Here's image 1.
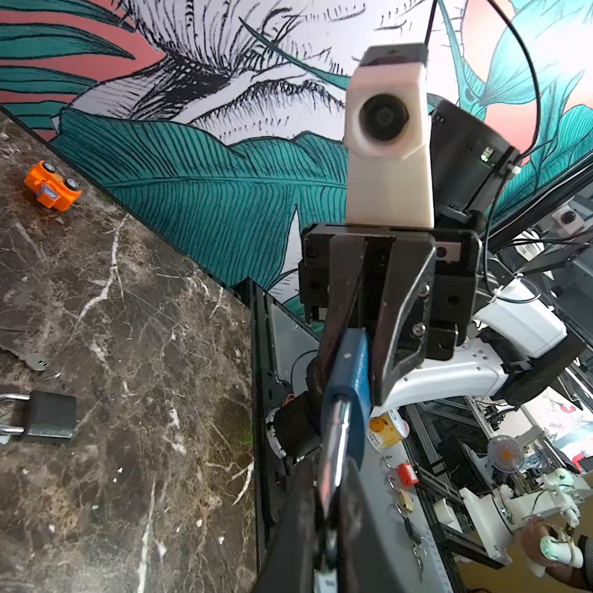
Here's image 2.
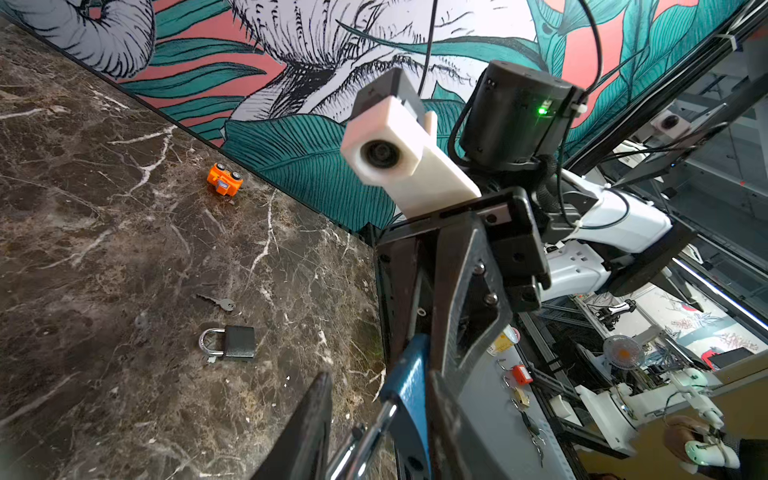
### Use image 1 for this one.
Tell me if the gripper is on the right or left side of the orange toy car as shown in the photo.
right

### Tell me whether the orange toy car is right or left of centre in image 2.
left

